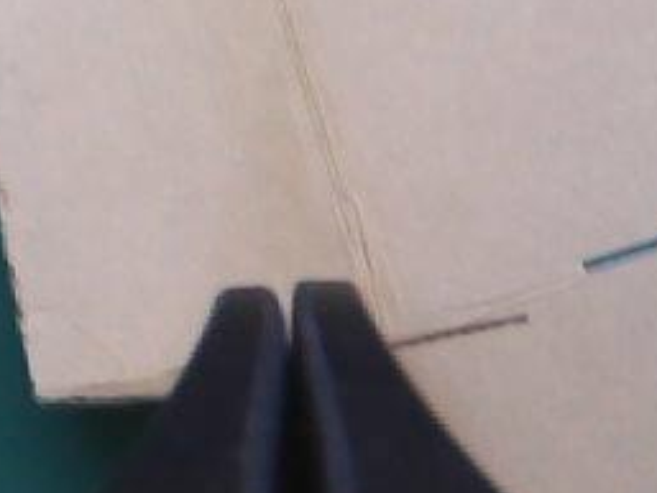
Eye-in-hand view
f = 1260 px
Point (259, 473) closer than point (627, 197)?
Yes
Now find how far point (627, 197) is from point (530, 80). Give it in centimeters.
4.3
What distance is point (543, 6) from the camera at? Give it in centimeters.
36.9
